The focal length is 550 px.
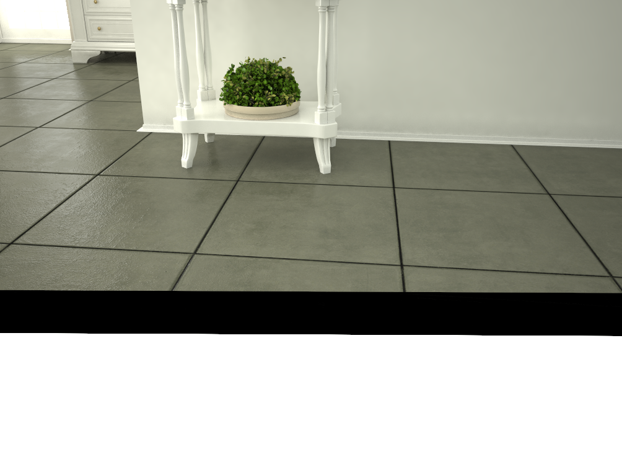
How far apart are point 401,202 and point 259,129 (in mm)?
654

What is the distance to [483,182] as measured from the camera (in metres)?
2.17

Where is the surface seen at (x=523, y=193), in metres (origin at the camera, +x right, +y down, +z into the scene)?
(0.81, -0.15, 2.07)

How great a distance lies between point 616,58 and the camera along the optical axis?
7.87 ft

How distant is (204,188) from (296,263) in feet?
2.20

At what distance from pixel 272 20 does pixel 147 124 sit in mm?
843

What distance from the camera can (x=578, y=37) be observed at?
2.37m

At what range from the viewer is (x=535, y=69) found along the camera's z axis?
2.45 m

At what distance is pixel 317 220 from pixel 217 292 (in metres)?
0.43

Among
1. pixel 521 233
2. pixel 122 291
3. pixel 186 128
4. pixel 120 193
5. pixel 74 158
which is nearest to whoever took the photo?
pixel 122 291

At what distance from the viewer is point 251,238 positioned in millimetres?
1744

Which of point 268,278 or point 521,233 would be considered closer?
point 268,278

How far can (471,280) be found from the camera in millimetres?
1532

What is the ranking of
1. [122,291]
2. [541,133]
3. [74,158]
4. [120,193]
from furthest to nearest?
[541,133]
[74,158]
[120,193]
[122,291]

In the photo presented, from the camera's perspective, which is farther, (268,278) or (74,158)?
(74,158)

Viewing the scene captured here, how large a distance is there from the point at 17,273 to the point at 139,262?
0.33 m

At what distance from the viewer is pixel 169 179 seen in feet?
7.16

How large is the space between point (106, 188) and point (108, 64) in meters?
2.82

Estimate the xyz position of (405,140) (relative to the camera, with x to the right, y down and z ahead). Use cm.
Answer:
(46, -45, 264)

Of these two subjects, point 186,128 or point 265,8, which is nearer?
point 186,128

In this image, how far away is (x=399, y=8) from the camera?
239cm

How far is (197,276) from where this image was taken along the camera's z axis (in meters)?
1.54

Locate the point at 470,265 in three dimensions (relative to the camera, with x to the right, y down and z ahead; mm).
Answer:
(462, 93, 1602)
